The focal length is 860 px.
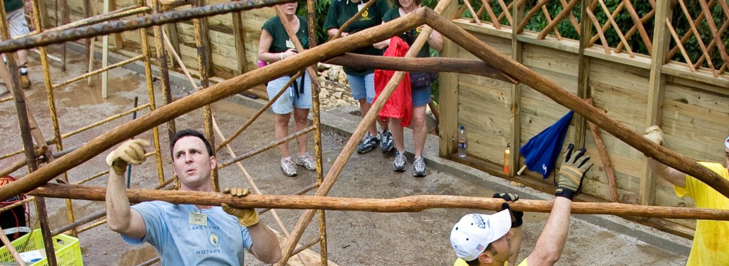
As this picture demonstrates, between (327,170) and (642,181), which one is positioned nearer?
(642,181)

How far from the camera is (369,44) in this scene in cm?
248

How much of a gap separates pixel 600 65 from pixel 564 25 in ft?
9.10

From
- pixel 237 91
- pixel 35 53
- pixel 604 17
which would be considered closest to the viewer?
pixel 237 91

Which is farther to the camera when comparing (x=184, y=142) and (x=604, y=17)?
(x=604, y=17)

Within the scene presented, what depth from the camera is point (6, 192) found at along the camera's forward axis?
249cm

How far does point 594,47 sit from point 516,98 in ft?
2.50

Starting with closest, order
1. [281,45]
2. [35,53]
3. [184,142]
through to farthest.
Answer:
[184,142] → [281,45] → [35,53]

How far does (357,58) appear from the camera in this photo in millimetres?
2743

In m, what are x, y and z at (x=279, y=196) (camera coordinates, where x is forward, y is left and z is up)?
(2.83, 0.28, -0.21)

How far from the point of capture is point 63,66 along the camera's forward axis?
10.0 meters

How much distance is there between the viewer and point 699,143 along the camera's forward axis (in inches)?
218

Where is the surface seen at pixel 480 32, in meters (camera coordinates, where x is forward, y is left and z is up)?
(6.52, -0.88, 0.76)

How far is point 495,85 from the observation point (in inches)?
261

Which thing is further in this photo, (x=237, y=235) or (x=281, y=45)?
(x=281, y=45)

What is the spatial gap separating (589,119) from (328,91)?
682 cm

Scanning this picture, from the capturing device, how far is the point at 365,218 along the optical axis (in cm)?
644

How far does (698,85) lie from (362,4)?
2.67 m

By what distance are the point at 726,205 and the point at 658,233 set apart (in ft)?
7.02

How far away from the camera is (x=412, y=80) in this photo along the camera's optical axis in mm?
6748

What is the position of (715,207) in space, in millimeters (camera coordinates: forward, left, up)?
(3865, -1596, -337)

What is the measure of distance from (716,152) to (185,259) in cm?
360

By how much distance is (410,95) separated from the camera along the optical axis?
683 centimetres
